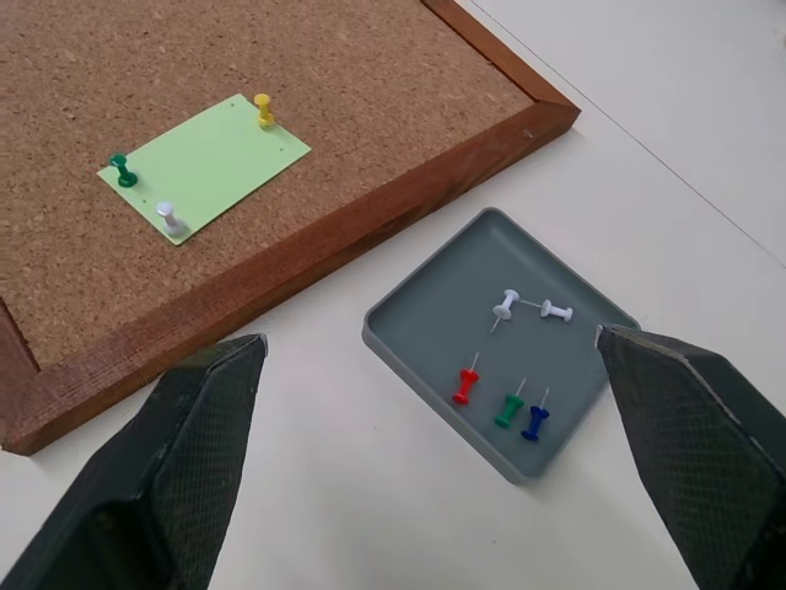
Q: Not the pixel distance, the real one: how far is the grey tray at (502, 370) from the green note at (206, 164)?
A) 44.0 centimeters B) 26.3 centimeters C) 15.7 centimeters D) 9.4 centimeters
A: C) 15.7 centimeters
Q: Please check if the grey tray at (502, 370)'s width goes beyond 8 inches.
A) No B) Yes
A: A) No
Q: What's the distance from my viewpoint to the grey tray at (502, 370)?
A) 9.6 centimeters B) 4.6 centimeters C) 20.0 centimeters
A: C) 20.0 centimeters
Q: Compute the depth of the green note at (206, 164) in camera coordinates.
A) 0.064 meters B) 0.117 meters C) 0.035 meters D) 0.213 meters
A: D) 0.213 meters
